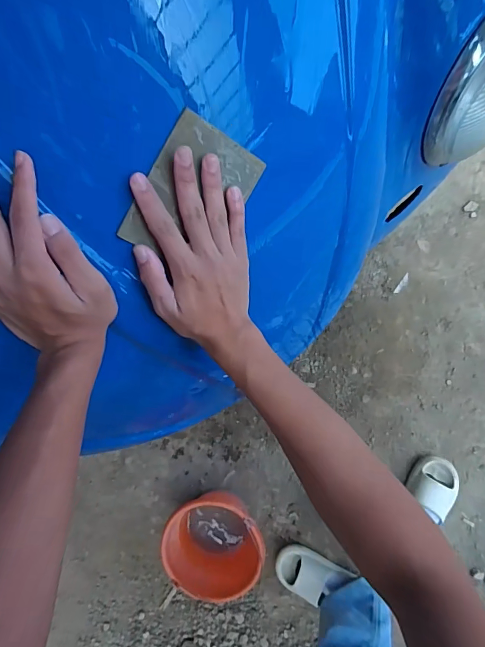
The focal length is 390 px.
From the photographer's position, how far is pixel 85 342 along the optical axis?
317 mm

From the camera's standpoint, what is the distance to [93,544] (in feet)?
3.648

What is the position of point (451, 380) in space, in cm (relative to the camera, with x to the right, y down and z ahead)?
(54.1, 14.8, 100.6)

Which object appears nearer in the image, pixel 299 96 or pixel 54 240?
pixel 54 240

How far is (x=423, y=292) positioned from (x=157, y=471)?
86.8 centimetres

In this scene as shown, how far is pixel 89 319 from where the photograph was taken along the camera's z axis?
316 millimetres

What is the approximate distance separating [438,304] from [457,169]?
0.335 m

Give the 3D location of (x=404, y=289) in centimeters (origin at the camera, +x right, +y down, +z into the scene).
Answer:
(41.9, -8.7, 100.8)

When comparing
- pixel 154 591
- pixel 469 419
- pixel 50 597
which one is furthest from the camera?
pixel 154 591

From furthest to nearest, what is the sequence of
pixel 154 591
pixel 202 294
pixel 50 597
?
pixel 154 591
pixel 202 294
pixel 50 597

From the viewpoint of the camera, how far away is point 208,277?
1.152 ft

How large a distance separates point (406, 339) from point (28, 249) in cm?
94.6

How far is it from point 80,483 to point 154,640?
19.16 inches

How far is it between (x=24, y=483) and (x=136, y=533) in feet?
3.317

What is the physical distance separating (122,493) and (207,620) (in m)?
0.415

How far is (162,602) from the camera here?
3.564 feet

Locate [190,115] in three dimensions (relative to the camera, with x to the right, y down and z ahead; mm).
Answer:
(-41, -162, 302)

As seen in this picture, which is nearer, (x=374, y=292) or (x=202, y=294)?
(x=202, y=294)

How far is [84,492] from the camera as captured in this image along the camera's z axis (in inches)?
43.72

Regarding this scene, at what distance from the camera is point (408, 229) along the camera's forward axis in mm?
1004

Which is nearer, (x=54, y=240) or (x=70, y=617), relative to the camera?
(x=54, y=240)

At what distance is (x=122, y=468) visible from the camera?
1103 mm

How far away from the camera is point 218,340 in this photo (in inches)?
14.60
